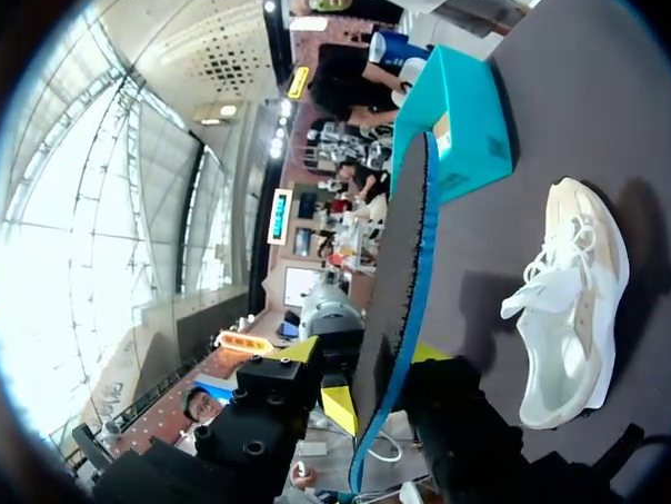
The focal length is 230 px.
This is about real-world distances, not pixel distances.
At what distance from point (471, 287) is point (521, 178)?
25.2 centimetres

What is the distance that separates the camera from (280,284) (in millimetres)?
7235

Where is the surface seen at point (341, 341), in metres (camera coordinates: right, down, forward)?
(0.005, 0.092, 0.230)

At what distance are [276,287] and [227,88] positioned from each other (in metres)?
6.246

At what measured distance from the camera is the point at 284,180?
6.961 m

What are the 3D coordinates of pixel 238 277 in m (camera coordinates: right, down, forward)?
(-3.202, 0.826, 7.196)

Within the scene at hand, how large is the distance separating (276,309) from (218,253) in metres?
2.583

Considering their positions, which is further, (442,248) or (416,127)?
(416,127)

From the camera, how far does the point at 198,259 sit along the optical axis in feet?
19.391

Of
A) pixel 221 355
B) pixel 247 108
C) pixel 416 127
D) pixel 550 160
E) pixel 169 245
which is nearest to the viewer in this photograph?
pixel 550 160

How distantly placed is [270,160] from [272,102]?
1.872 metres

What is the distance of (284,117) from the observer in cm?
614.7

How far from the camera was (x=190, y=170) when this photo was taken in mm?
5488

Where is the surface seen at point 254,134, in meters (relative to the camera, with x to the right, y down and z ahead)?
(-2.555, -3.589, 6.267)

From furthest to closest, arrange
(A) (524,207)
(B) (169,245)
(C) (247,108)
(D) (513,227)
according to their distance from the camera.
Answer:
(C) (247,108), (B) (169,245), (D) (513,227), (A) (524,207)

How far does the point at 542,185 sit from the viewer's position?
0.802 feet

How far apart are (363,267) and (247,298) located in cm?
607.7

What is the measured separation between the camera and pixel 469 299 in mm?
439

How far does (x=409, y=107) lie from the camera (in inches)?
23.08

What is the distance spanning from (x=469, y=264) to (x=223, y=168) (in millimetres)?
7088

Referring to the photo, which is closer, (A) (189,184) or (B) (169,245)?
(B) (169,245)

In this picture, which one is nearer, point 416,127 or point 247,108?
point 416,127

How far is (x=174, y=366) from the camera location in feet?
13.819
